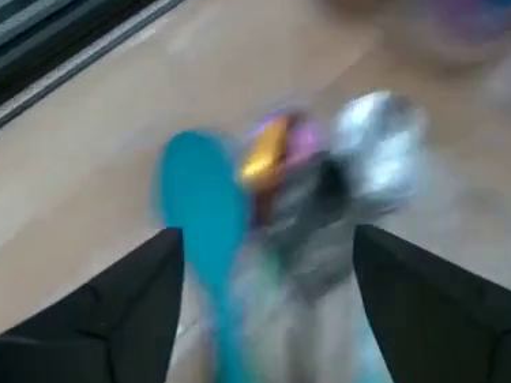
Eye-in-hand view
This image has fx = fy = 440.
- If your eyes travel up the frame, which of the silver spoon at (x=384, y=146) or the blue spoon at (x=200, y=205) is the final one they meet?
- the silver spoon
- The silver spoon at (x=384, y=146) would end up on which side, left or right, if the picture were turned through 360°?
- right
- Reading the image line by line, starting at the top like a page of text, which of the silver spoon at (x=384, y=146) or the blue spoon at (x=200, y=205) comes earlier?
- the silver spoon
- If the blue spoon at (x=200, y=205) and the silver spoon at (x=384, y=146) traded places, would the silver spoon at (x=384, y=146) then be on the right or left of the blue spoon at (x=200, y=205) in the photo?
- left
